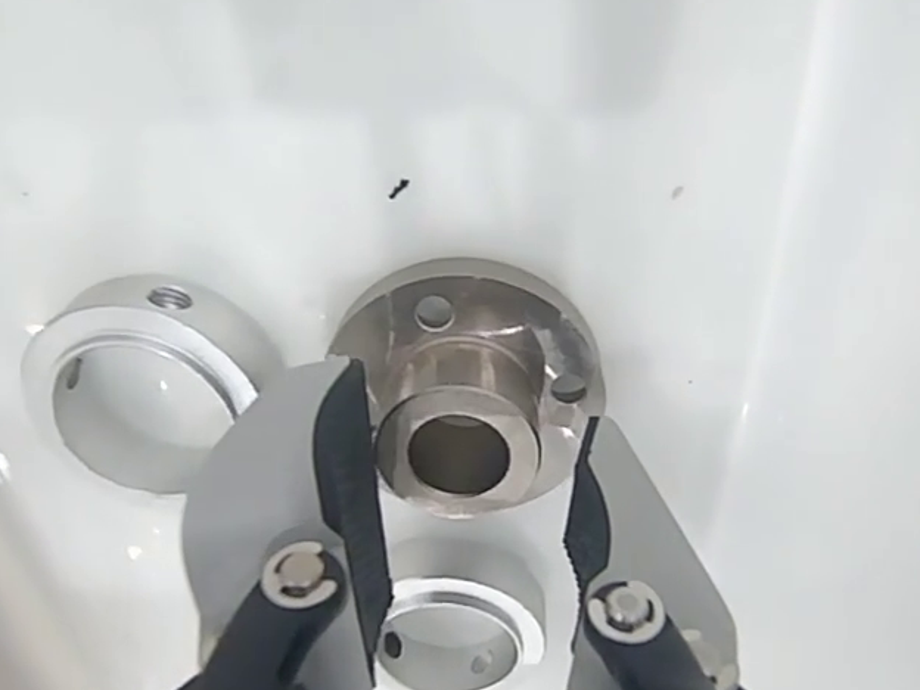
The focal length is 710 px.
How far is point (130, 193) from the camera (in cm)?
12.6
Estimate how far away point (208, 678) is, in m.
0.08
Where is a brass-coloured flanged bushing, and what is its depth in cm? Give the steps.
Position in the image: (468, 388)
Edge pixels: (427, 262), (526, 502)
Size in the image = √((526 - 427)² + (502 - 262)²) = 260 px
Physical size ≈ 4.7 cm
Distance = focal length · physical size / size in the image = 710 · 4.7 / 260 = 12.8 cm
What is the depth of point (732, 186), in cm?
12.2
